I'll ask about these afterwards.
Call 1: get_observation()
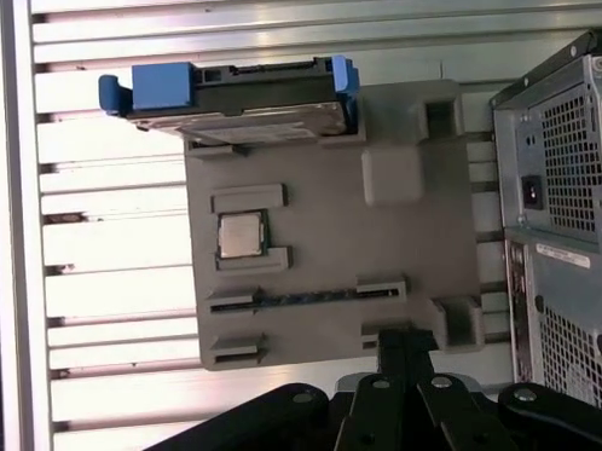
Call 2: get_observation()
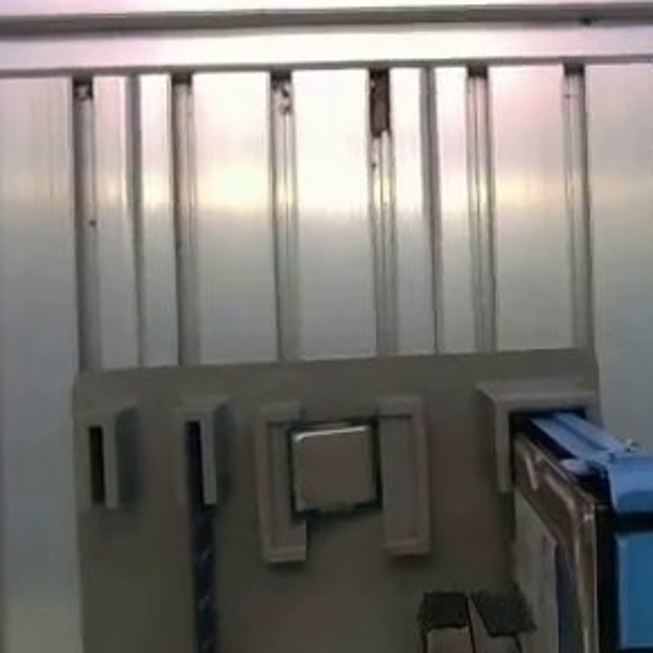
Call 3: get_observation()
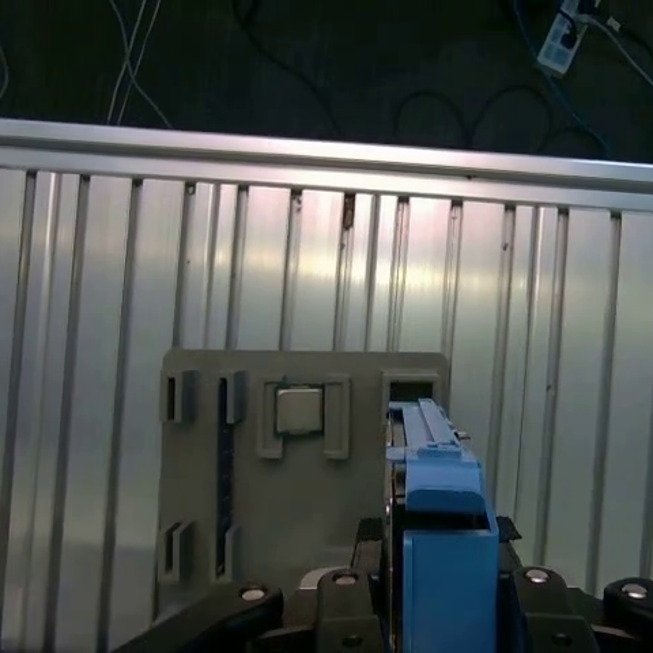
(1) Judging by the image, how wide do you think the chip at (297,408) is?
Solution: 0.032 m
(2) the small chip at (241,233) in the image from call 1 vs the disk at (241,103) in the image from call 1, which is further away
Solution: the small chip
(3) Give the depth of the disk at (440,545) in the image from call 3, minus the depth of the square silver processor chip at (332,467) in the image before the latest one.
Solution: -0.224 m
